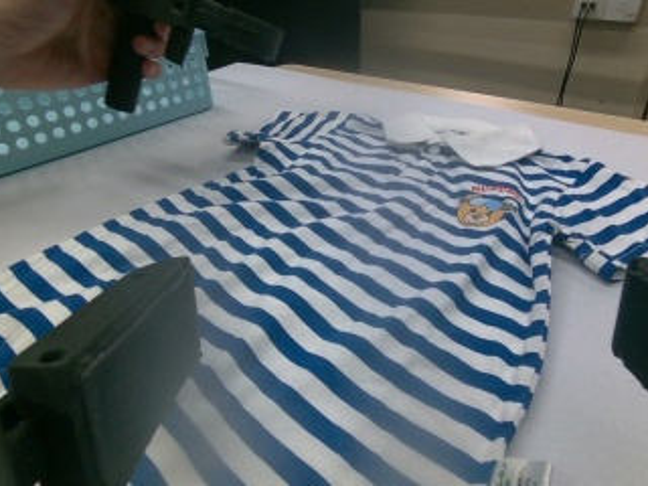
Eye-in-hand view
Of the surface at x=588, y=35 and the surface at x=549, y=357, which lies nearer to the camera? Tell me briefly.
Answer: The surface at x=549, y=357, by the look of it.
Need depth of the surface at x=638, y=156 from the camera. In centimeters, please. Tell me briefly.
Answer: Maybe 32.9 cm.
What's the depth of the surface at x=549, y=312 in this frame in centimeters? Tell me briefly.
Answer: 20.7 cm.
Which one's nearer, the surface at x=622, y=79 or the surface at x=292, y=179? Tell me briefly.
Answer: The surface at x=292, y=179, it seems.
